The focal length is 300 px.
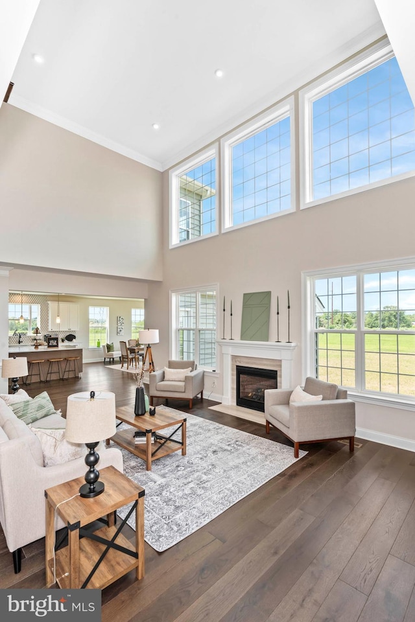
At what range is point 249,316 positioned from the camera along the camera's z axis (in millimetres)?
5703

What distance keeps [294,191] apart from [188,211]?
309cm

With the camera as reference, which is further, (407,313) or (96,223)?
(96,223)

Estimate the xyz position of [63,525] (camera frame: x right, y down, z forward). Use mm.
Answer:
(-1053, 1569, 2215)

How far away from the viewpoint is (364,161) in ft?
14.6

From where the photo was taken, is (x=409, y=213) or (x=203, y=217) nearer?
(x=409, y=213)

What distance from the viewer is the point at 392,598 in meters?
1.81

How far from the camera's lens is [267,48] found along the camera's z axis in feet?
14.8

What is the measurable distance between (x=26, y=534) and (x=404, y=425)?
13.6 ft

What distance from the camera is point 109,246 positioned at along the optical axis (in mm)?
6797

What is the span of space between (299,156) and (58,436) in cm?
518

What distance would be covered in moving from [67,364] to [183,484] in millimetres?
7181

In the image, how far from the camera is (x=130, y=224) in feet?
23.6

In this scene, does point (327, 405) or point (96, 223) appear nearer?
point (327, 405)

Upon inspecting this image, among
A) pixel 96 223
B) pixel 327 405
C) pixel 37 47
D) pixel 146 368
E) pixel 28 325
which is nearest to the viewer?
pixel 327 405

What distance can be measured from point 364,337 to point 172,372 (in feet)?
11.4

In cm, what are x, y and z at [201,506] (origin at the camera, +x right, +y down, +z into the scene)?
(-5, 172, 266)

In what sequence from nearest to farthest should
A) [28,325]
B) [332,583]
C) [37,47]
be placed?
[332,583], [37,47], [28,325]

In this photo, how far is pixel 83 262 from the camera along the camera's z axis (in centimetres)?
640

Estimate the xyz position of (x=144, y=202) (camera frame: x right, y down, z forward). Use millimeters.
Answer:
(-1544, -2680, 7488)

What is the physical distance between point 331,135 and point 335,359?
11.6 ft

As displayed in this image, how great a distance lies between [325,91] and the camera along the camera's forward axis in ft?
16.1

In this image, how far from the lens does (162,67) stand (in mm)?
4828
